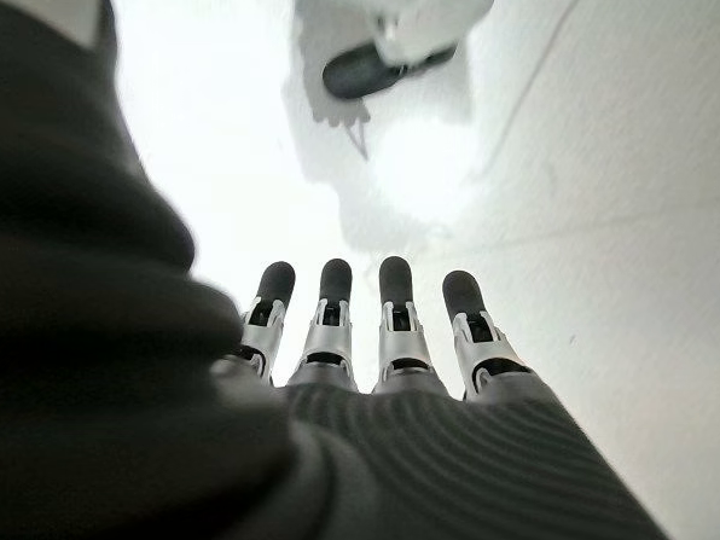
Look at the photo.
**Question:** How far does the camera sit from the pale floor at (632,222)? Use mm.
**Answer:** 533 millimetres

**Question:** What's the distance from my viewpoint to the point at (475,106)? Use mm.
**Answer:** 512 millimetres

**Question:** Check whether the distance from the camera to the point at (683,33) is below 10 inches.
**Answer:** no

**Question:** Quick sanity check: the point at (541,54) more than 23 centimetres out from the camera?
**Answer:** yes

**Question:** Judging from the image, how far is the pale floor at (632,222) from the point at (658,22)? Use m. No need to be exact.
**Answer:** 0.25 metres

